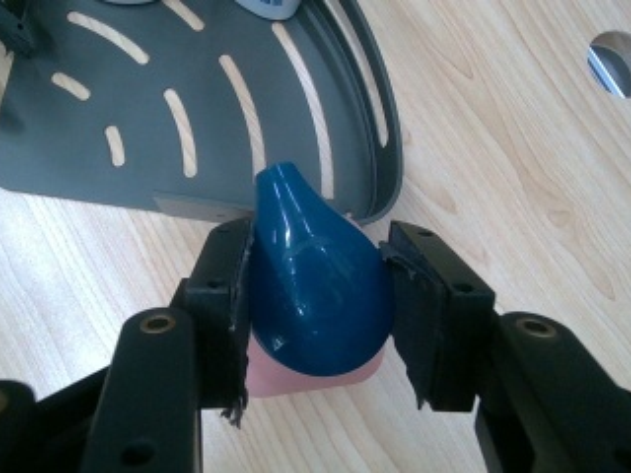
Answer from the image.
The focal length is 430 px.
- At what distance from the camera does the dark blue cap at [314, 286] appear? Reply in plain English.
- Maybe 9.4 cm.
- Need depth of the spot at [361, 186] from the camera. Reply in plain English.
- Roughly 25.8 cm.
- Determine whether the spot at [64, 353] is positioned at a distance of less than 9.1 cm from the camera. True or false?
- False
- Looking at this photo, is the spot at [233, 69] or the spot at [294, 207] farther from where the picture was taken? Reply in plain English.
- The more distant is the spot at [233, 69].
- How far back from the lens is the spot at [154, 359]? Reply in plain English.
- It's about 6.0 cm away.
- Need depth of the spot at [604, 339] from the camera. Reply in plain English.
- The camera is 27.2 cm from the spot at [604, 339].
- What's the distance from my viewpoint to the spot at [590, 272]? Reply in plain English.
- That's 27.8 cm.
